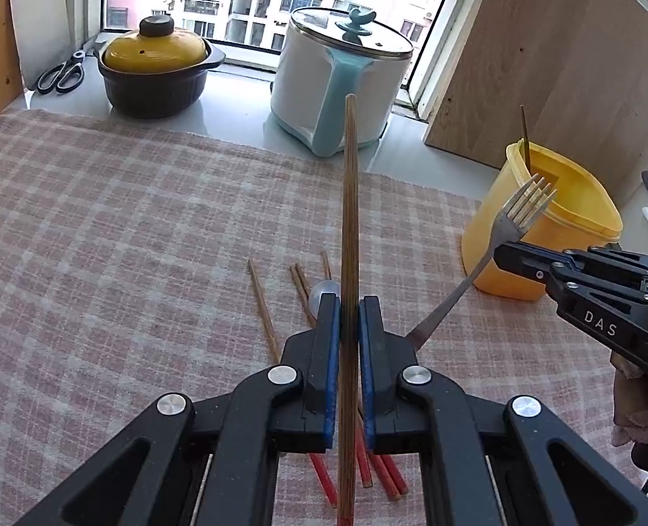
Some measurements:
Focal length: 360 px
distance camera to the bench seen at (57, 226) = 278 millimeters
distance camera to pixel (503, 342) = 328 millimeters
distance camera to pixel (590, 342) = 350 millimeters
